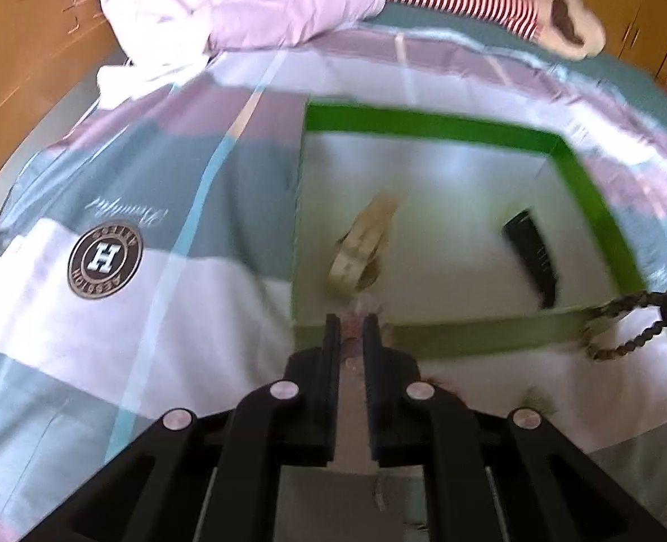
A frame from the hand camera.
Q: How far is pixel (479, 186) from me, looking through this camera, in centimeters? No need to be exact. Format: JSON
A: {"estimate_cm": 33}
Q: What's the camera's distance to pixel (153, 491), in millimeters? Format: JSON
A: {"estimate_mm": 47}
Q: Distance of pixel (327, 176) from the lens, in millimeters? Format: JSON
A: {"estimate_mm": 323}
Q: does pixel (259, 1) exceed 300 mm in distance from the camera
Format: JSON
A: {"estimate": true}
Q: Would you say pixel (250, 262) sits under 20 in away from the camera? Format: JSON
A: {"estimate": true}
